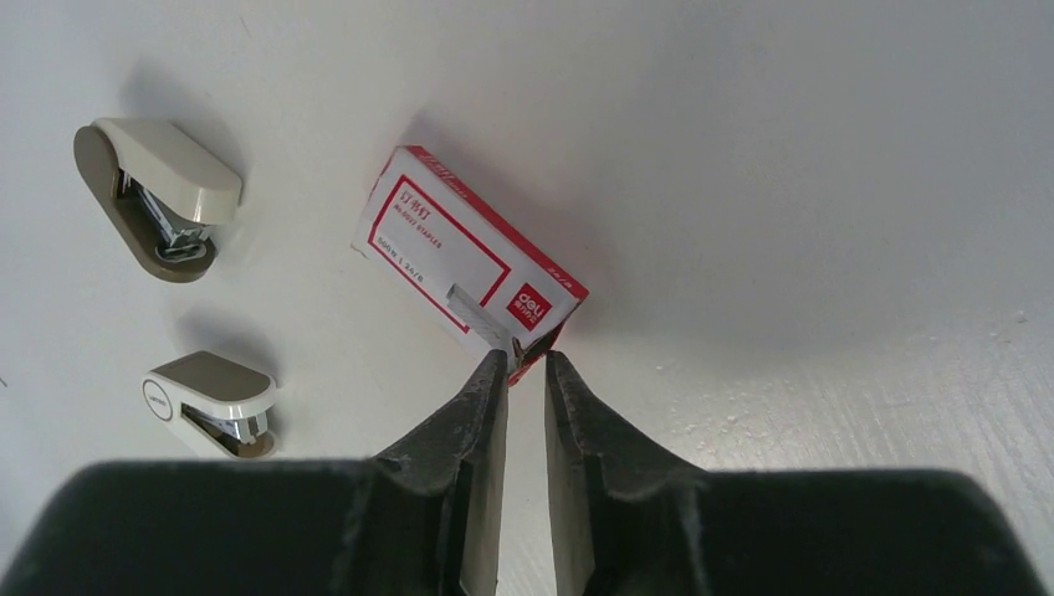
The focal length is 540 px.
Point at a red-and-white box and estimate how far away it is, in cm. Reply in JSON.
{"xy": [433, 235], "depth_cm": 15.3}
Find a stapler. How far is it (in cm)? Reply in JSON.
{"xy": [165, 191], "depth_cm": 19.4}
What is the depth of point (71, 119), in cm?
25.3
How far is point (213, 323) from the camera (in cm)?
24.5
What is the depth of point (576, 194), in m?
0.145
